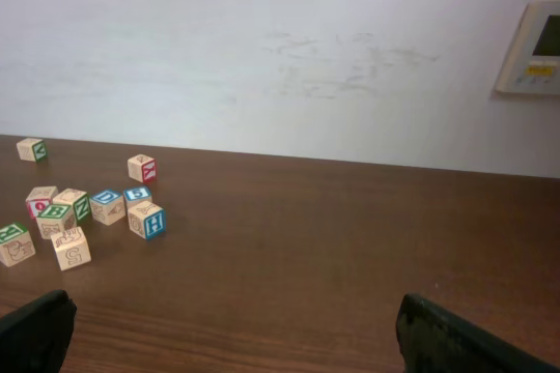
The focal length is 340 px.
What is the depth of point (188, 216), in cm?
44.2
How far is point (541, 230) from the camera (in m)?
0.434
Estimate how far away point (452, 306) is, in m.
0.319
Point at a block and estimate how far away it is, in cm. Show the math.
Pixel: (9, 239)
Opposite edges: (4, 226), (20, 261)
Size in pixels = sqrt((20 - 4)^2 + (261 - 226)^2) = 38 px
Real size ≈ 4.1 cm
Distance from the camera = focal length * real size / size in pixels = 340 * 4.1 / 38 = 36.7 cm
